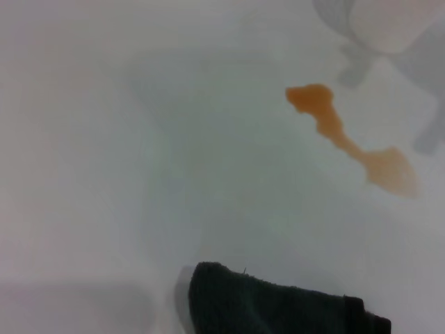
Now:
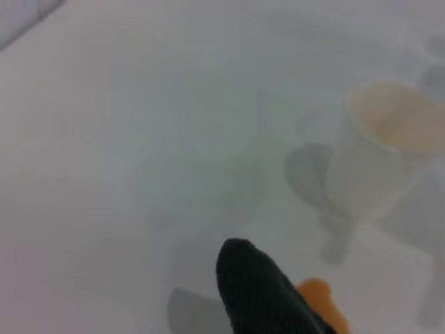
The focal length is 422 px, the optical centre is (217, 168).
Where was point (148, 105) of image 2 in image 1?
out of view
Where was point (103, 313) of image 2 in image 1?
[124, 64]
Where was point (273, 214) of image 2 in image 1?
[295, 25]
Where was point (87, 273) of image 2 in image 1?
[112, 30]
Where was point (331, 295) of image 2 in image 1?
[334, 100]
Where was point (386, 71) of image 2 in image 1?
out of view
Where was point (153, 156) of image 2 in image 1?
out of view
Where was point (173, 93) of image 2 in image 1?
out of view
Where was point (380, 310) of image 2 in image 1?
[376, 121]
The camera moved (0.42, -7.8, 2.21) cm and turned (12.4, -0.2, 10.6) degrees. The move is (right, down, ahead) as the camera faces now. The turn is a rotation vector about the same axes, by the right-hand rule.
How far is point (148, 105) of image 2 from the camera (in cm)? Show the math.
In image 1: out of view, so can't triangulate
Depth ≈ 36.8 cm
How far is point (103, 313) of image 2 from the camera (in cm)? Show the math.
In image 1: (124, 64)
Lens distortion: small
Corrected for the turn = (124, 64) rotated by (-12.4, 0.2, -10.6) degrees = (119, 175)
Disparity in y = 175 - 313 = -138 px
Pixels from centre = 175 - 168 = 7 px
Depth = (focal length · move down - pixels from centre · move ahead) / disparity = (422 · (-7.8) - 7 · 2.21) / (-138) = (-3291.6 - 15.47) / (-138) = -3307.07 / (-138) = 24.0 cm
